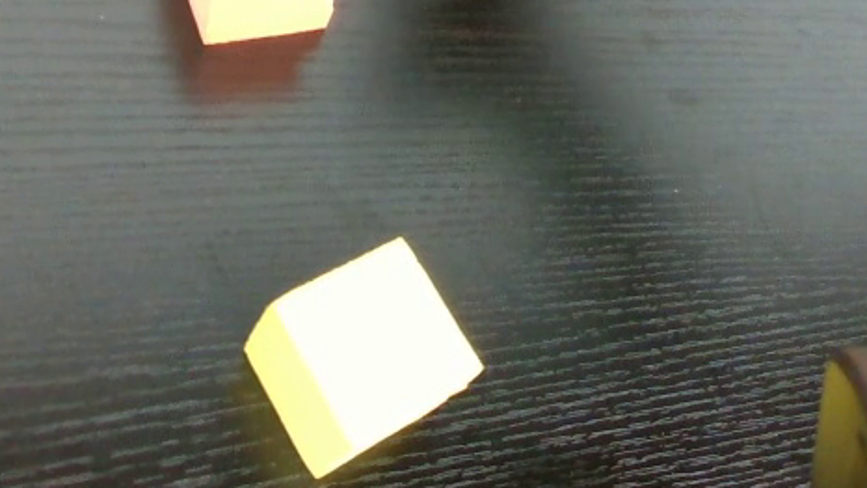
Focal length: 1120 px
Check whether the yellow foam cube at (360, 352) measures more than 110 millimetres from side to side.
a. No
b. Yes
=> a
